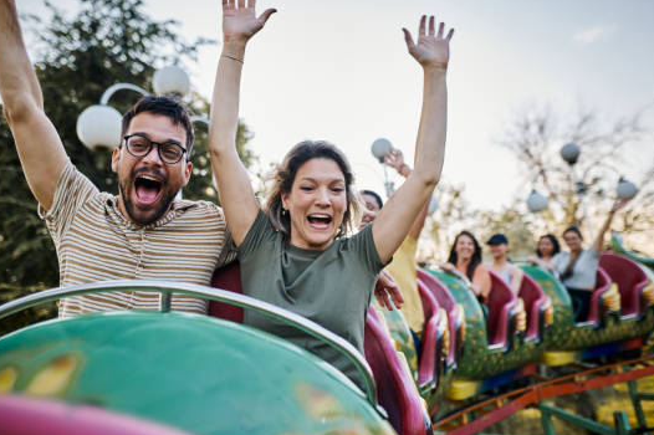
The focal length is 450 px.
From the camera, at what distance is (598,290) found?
4.99m

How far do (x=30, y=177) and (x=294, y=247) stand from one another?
86 cm

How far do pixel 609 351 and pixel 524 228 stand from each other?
1663 centimetres

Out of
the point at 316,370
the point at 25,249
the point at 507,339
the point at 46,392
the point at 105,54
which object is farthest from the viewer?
the point at 105,54

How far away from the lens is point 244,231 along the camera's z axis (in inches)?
55.7

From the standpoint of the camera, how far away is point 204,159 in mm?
7993

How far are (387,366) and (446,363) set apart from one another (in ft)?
4.90

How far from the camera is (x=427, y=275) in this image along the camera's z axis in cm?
327

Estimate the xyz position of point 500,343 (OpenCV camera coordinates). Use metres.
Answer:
(1.37, 1.00, 3.60)

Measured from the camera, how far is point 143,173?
4.75 ft

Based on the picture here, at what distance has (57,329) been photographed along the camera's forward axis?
0.60 meters

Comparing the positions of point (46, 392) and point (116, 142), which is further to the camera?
point (116, 142)

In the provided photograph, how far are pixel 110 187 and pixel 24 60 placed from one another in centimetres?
652

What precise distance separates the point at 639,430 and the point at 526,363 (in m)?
0.96

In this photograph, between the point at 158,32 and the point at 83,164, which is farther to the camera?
the point at 158,32

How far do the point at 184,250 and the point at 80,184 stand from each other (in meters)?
0.42

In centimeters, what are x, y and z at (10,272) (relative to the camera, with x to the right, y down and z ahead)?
(-485, 85, 666)

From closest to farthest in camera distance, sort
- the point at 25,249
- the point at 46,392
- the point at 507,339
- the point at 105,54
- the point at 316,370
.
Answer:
the point at 46,392 < the point at 316,370 < the point at 507,339 < the point at 25,249 < the point at 105,54

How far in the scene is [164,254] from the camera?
1.37 metres

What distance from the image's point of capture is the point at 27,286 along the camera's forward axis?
640cm

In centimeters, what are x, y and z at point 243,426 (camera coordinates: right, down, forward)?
(-9, 24, 50)

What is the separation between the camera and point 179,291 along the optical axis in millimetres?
701
